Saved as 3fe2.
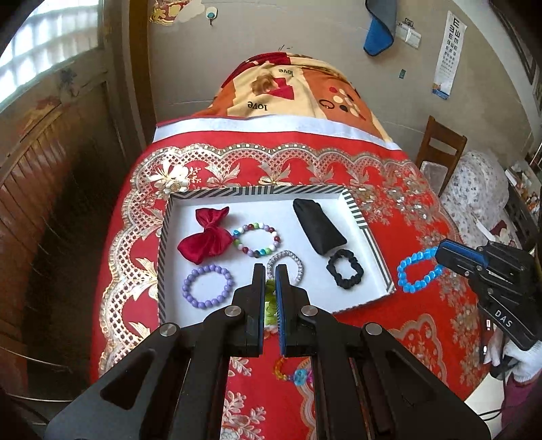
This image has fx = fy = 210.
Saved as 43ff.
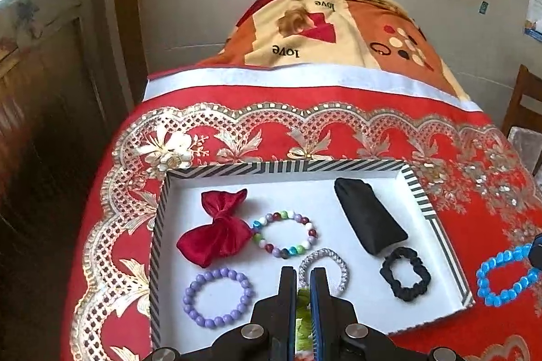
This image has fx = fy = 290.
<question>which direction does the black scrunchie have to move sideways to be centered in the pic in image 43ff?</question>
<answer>left</answer>
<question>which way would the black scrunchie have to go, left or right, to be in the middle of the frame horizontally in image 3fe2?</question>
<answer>left</answer>
